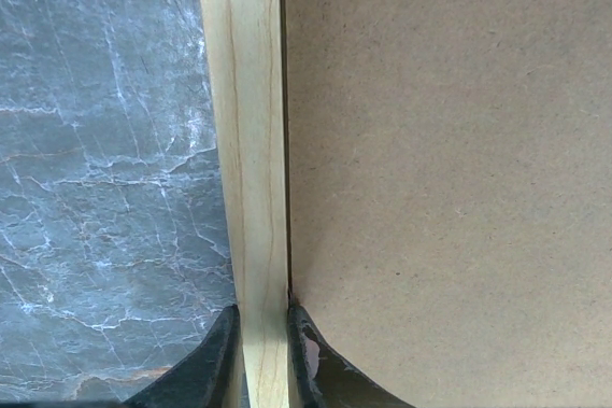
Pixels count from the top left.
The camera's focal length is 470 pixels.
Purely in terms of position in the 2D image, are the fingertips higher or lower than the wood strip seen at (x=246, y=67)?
Lower
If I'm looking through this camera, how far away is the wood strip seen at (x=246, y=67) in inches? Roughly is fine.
Around 4 inches
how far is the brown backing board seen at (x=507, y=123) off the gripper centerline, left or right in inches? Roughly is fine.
Right by 2 inches
